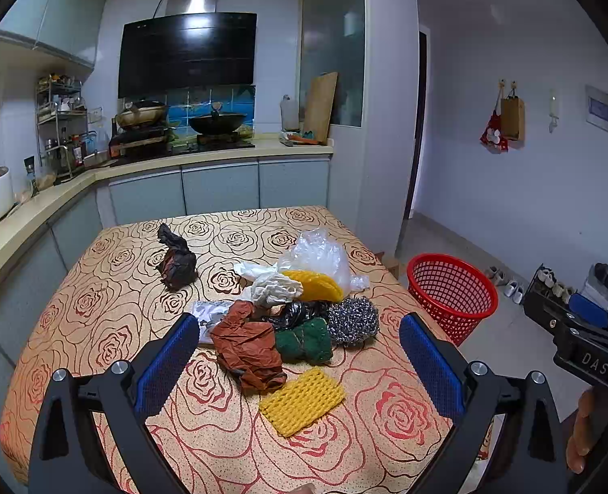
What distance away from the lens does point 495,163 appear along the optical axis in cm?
148.2

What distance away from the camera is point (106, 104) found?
38.55 inches

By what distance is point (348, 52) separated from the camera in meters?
0.891

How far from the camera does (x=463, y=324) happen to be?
1.148ft

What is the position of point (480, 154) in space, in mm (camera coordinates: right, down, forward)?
(1486, -769, 1591)

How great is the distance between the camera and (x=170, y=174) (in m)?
0.948

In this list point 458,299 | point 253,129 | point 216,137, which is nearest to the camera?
point 458,299

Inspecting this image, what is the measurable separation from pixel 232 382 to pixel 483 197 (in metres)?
2.226

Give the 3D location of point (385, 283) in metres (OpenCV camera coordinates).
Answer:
(0.137, 0.061, 0.401)

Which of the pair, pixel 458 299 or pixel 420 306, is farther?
pixel 458 299

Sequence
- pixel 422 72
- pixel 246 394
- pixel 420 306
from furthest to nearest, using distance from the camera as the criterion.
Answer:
1. pixel 422 72
2. pixel 420 306
3. pixel 246 394

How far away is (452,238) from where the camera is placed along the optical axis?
2.045 meters

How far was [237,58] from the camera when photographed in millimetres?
1142

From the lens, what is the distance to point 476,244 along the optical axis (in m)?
1.819

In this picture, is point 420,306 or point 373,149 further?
point 373,149

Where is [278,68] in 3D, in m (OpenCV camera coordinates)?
(-0.159, -1.192, 1.344)

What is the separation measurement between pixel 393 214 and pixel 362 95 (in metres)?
0.607

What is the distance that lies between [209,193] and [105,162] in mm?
693

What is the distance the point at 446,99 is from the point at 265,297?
2434 mm

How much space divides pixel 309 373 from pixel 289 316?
0.243 feet

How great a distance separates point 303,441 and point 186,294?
27.3cm

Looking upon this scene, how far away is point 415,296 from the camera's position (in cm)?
39.8
